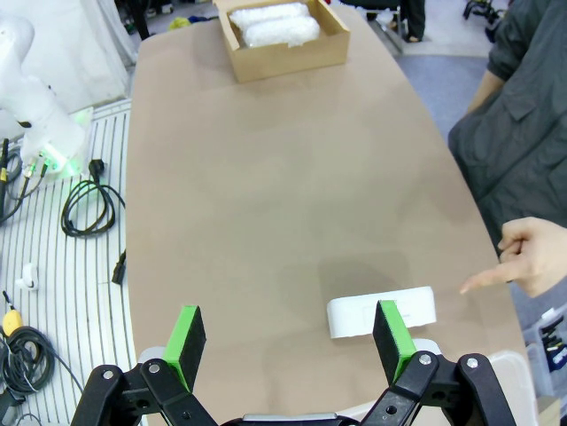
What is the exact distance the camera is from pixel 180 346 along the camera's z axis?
0.108 meters

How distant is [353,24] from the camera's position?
28.67 inches

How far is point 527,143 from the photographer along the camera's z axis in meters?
0.444

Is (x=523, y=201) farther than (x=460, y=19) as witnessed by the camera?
No

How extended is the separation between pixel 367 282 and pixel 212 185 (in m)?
0.291

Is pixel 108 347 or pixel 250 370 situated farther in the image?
pixel 108 347

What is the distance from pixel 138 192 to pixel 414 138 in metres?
0.510

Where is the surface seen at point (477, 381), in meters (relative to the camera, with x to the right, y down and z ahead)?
(0.059, 0.049, 0.077)

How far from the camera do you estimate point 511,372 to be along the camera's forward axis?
0.304 meters

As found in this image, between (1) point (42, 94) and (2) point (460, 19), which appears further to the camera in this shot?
(2) point (460, 19)

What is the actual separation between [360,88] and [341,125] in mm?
117

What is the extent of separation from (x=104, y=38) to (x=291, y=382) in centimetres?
193.7

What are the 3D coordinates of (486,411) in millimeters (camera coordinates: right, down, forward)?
(56, 53, 65)

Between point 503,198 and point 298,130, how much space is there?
16.62 inches

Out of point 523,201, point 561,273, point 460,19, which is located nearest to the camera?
point 561,273

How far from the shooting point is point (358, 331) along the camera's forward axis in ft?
1.183

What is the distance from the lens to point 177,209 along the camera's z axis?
0.510 metres

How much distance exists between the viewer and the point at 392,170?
53.3cm

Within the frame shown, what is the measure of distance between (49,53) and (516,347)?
7.256ft

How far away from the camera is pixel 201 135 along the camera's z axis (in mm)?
572

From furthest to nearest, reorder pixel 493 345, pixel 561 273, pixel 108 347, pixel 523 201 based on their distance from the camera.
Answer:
pixel 108 347 > pixel 523 201 > pixel 493 345 > pixel 561 273

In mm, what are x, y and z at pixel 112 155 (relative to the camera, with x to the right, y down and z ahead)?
(-430, -160, 726)

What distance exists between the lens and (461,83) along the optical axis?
76.13 inches
